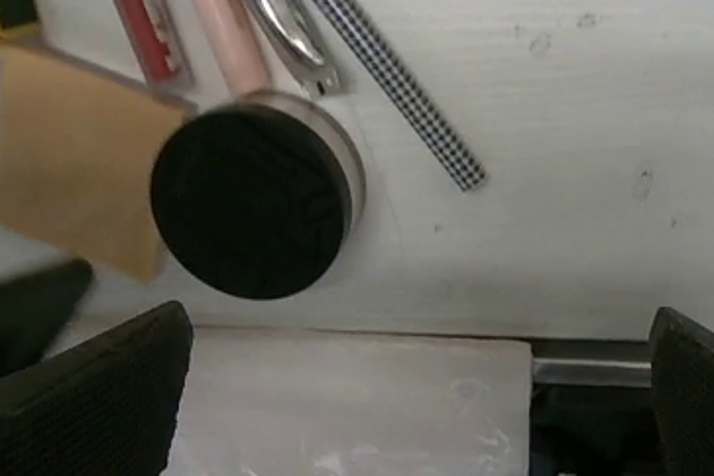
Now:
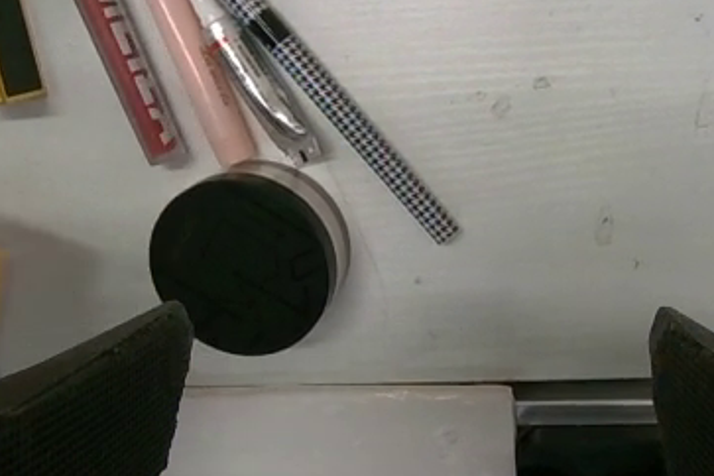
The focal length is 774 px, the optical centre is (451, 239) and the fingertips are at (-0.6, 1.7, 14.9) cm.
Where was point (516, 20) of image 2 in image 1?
out of view
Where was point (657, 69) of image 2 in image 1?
out of view
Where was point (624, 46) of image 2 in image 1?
out of view
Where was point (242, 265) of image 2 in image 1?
[251, 204]
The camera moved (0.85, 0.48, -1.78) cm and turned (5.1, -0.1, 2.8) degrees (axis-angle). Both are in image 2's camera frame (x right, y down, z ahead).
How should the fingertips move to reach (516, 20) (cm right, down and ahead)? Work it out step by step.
Same point in image 1: out of view, so can't triangulate
Estimated depth ≈ 23.9 cm
Right of the camera = (x - centre x) × depth / focal length = (516 - 451) × 23.9 / 774 = 2.0 cm
Down from the camera = (y - centre y) × depth / focal length = (20 - 239) × 23.9 / 774 = -6.8 cm
Offset = (right, down, depth) - fingertips = (2.0, -6.8, 23.9) - (-0.6, 1.7, 14.9) = (2.6, -8.5, 9.0) cm
Would closing now pinch that exact spot? no
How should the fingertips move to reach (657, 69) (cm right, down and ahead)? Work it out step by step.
Same point in image 1: out of view, so can't triangulate
Estimated depth ≈ 23.9 cm
Right of the camera = (x - centre x) × depth / focal length = (657 - 451) × 23.9 / 774 = 6.4 cm
Down from the camera = (y - centre y) × depth / focal length = (69 - 239) × 23.9 / 774 = -5.2 cm
Offset = (right, down, depth) - fingertips = (6.4, -5.2, 23.9) - (-0.6, 1.7, 14.9) = (7.0, -6.9, 9.0) cm
Would closing now pinch that exact spot? no
